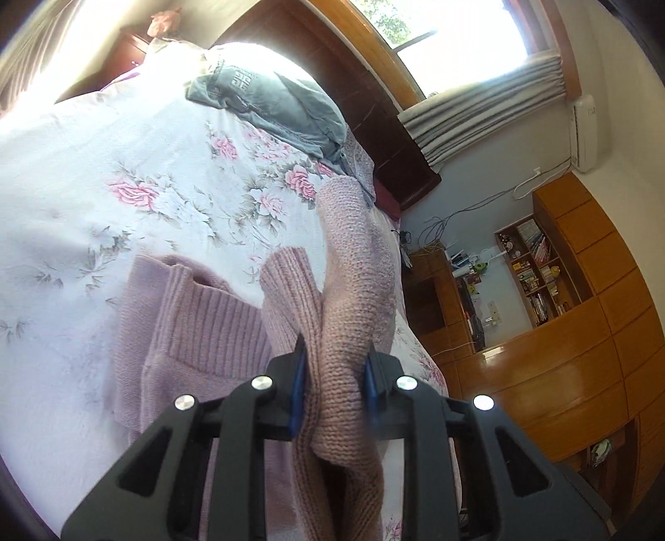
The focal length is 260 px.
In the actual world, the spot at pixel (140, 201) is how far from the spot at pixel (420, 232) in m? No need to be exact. Approx. 2.3 m.
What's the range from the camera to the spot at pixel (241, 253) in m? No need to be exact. Approx. 0.5 m.
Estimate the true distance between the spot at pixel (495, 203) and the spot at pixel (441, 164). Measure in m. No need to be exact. Approx. 0.9 m.
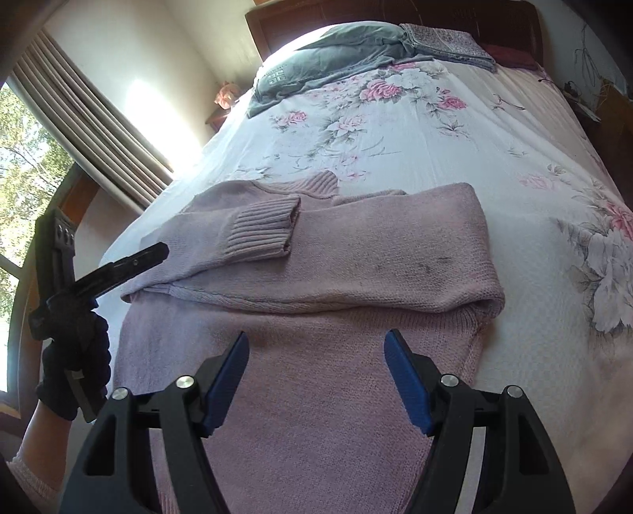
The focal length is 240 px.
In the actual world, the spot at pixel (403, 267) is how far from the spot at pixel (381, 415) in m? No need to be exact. Approx. 0.1 m.
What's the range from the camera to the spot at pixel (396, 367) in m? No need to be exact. Approx. 0.1 m.
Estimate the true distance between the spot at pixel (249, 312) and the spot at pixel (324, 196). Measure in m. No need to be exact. Approx. 0.2 m.
